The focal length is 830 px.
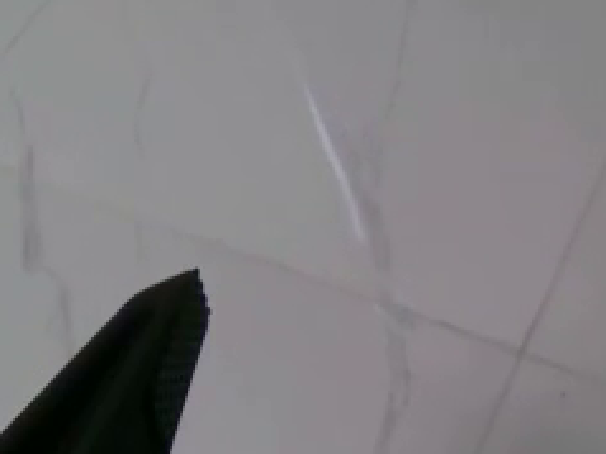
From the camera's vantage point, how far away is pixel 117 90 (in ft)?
3.548

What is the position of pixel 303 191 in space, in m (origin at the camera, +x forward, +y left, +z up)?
(0.926, -0.003, 0.037)

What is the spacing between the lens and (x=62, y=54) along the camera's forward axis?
114.1cm

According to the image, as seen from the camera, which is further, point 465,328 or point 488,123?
point 488,123

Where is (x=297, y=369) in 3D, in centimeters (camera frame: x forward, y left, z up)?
(81.5, 0.3, -14.0)

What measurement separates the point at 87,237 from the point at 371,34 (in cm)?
40.4

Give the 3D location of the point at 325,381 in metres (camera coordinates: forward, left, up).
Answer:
(0.800, -0.023, -0.151)

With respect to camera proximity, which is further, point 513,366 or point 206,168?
point 206,168

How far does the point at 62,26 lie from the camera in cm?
116.9

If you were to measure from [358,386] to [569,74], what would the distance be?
0.425 meters

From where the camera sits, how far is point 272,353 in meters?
0.832

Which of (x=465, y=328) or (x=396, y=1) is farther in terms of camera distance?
(x=396, y=1)

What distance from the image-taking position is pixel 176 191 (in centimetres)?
97.3

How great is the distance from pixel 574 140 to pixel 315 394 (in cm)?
38.3

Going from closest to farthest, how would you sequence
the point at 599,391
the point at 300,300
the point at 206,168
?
the point at 599,391
the point at 300,300
the point at 206,168

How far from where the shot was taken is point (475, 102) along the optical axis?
0.927 m

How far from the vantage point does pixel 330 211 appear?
901 millimetres

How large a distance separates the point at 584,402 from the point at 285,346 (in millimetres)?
299

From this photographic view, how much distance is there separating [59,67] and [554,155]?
0.634 metres

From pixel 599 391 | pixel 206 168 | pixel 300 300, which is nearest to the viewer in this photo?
pixel 599 391

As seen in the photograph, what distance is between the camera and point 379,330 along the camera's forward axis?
2.661ft

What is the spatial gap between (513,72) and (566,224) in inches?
8.34

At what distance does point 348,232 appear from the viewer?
0.882 meters
